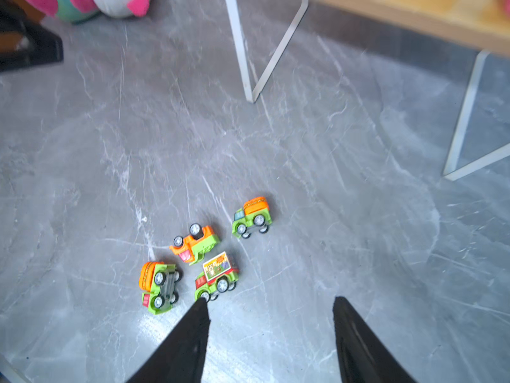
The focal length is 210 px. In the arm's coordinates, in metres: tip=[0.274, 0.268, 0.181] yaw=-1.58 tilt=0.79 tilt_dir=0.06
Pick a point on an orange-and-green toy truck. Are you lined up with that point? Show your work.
Orange-and-green toy truck: pixel (251, 216)
Going straight down, the gripper lands at: (282, 282)
Gap right in the image ≈ -0.035 m
Gap up in the image ≈ 0.068 m
Image right, in the arm's axes = (cos(yaw), sin(yaw)) = (cos(-1.58), sin(-1.58)) = (-0.009, -1.000)
Image up, in the arm's axes = (-sin(yaw), cos(yaw)) = (1.000, -0.009)
Move = gap right × image right + gap up × image up = -0.035 × (-0.009, -1.000) + 0.068 × (1.000, -0.009) = (0.068, 0.034) m
Goal = tip + move = (0.274, 0.268) + (0.068, 0.034) = (0.342, 0.302) m
Length of the move = √(0.068² + 0.034²) = 0.076 m
Lined up (within 0.02 m)? 0.076 ≥ 0.02, so no
